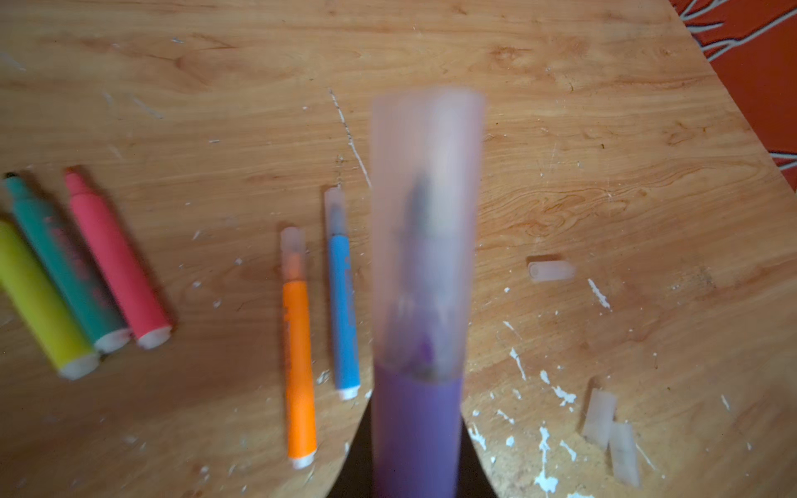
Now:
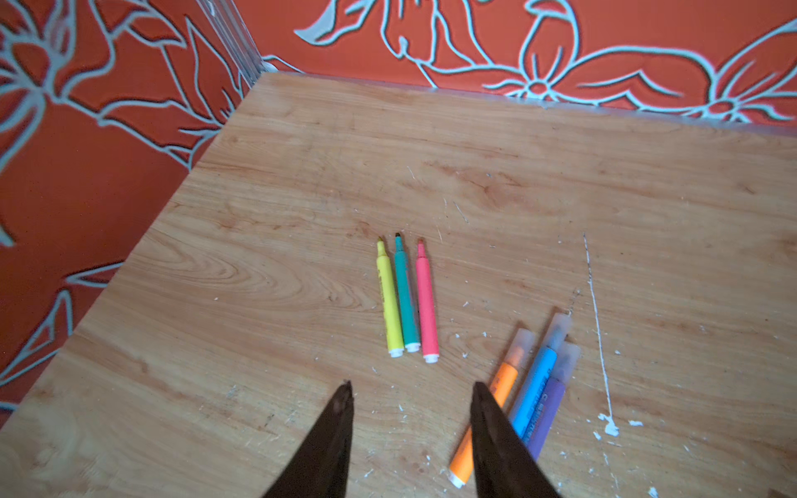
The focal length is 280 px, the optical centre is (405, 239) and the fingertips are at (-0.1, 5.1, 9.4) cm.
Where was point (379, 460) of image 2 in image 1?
out of view
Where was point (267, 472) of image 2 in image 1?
out of view
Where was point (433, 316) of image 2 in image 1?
[140, 277]
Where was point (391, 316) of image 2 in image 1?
[40, 315]
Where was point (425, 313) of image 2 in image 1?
[116, 279]
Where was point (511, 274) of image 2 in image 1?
[253, 168]
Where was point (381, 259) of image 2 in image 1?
out of view
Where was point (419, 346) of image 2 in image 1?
[126, 333]
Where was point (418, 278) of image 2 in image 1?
[84, 232]
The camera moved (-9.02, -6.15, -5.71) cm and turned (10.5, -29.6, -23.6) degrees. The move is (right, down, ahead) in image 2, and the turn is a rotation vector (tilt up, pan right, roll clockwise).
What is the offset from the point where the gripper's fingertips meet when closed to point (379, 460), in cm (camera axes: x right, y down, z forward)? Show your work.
Match in image 1: out of view, so can't triangulate
Depth ≈ 24.1 cm
Right of the camera ≈ -2.2 cm
Down from the camera ≈ 17.8 cm
From the fingertips = (right, down, depth) - fingertips = (-2.2, 17.8, 24.1) - (-0.1, 5.1, 9.4) = (-2.1, 12.7, 14.7) cm
Between the fingers? no
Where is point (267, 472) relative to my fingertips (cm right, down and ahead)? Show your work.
Match in image 1: out of view, so can't triangulate
Depth ≈ 24.6 cm
Right of the camera ≈ -12.2 cm
Down from the camera ≈ 19.2 cm
From the fingertips = (right, down, depth) - fingertips = (-12.2, 19.2, 24.6) - (-0.1, 5.1, 9.4) = (-12.1, 14.1, 15.2) cm
Between the fingers? no
